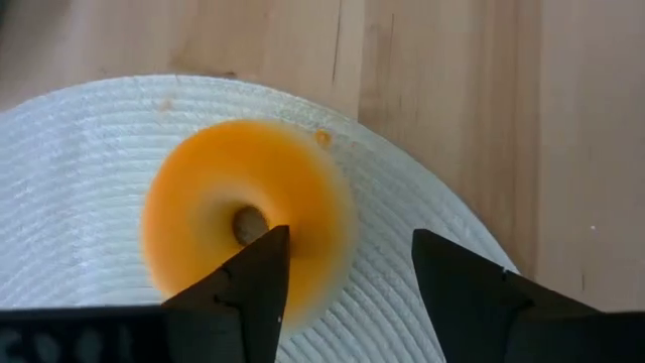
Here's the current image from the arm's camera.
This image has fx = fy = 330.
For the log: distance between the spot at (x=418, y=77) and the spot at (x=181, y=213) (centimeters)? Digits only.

10.8

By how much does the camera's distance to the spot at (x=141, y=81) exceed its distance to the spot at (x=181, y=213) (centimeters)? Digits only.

2.4

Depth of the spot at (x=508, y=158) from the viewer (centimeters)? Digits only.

13.2

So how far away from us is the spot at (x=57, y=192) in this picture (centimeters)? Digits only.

14.7

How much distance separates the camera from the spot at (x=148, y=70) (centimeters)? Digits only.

14.5

